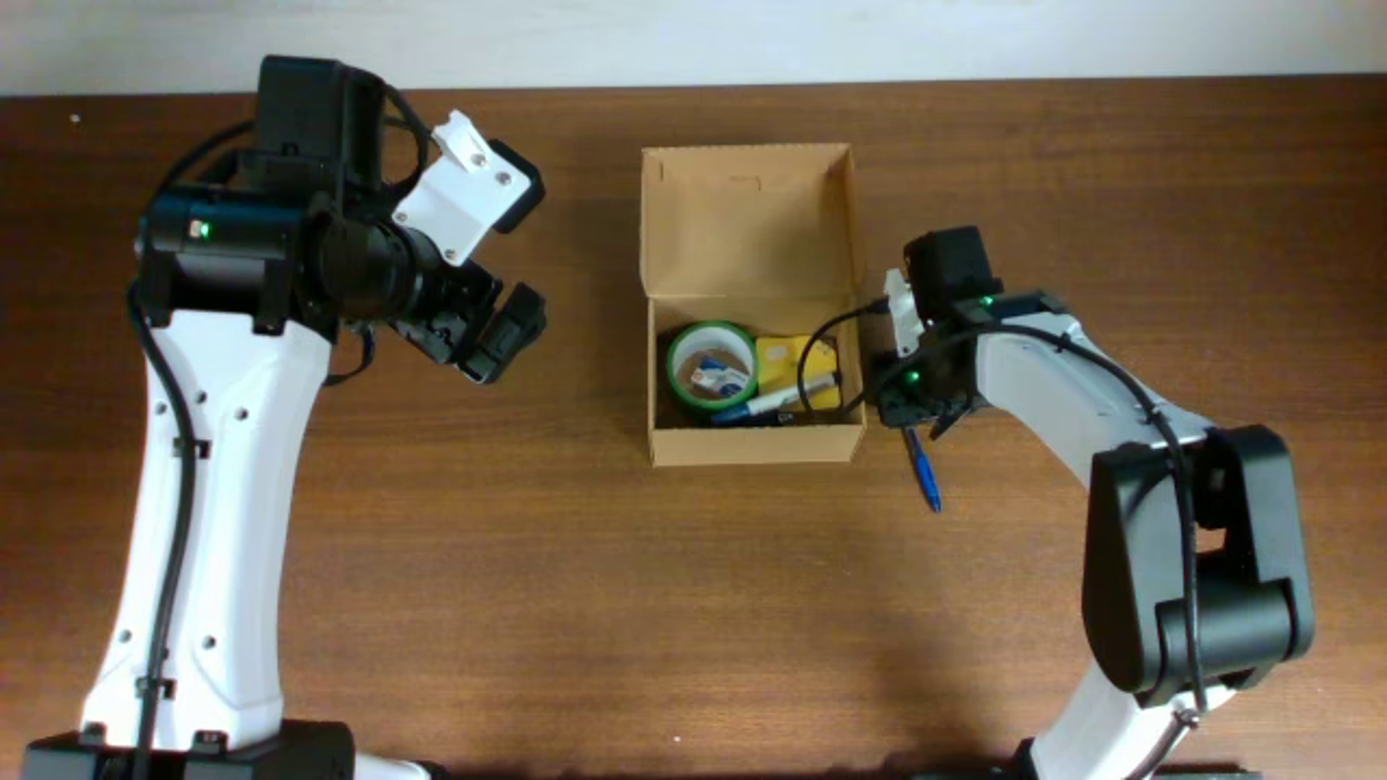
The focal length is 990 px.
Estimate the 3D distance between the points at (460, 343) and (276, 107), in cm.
17.1
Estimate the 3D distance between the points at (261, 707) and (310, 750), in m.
0.04
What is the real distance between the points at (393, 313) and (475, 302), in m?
0.05
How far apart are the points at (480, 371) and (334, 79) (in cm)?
19.4
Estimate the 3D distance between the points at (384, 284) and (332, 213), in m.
0.08
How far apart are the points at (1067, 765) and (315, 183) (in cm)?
57.3
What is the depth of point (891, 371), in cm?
85.4
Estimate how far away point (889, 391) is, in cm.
85.0
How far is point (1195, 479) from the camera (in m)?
0.51
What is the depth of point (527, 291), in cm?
61.0
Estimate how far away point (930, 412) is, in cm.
84.8
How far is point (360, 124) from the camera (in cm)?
50.8
